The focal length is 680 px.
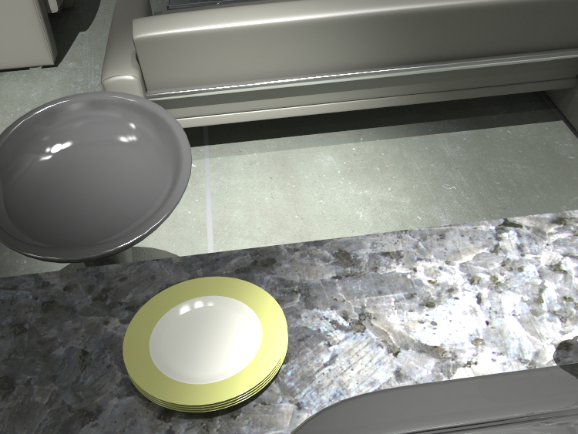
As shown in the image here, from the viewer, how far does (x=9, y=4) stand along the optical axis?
11.3ft

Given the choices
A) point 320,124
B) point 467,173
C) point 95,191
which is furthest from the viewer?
point 320,124

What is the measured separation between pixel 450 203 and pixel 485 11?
0.73 m

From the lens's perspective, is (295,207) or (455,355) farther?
(295,207)

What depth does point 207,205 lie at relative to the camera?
274 cm

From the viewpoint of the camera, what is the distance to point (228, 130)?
3.16 meters

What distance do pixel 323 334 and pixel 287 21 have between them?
1730mm

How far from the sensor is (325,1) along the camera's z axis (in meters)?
2.47

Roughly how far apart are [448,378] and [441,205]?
186 centimetres

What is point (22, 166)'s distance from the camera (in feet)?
5.04

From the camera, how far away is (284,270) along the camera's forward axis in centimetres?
104

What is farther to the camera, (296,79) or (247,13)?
(296,79)

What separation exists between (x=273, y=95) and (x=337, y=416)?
2.05 m

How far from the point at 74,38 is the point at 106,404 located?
3.55 m

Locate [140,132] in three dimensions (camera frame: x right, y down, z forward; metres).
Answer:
(-0.34, -0.19, 1.58)

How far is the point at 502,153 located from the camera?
9.57 ft

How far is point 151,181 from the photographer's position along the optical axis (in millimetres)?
1516

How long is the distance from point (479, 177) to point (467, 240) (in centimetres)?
181

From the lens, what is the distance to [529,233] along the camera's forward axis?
1.07 meters

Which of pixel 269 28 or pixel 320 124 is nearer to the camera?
pixel 269 28

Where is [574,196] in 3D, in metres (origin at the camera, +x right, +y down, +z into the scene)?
(1.12, -0.08, 2.67)

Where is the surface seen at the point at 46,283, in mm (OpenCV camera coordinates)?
(-367, 100, 1040)

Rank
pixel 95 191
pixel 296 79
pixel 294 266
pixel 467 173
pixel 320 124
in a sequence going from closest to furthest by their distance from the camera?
pixel 294 266, pixel 95 191, pixel 296 79, pixel 467 173, pixel 320 124
